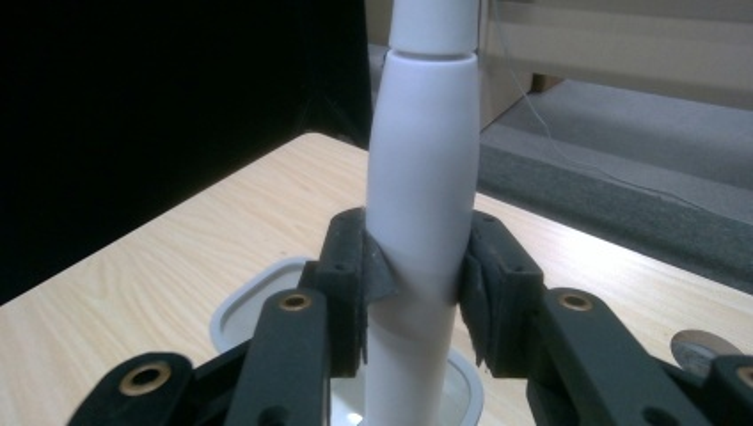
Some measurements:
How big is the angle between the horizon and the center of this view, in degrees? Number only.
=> 41
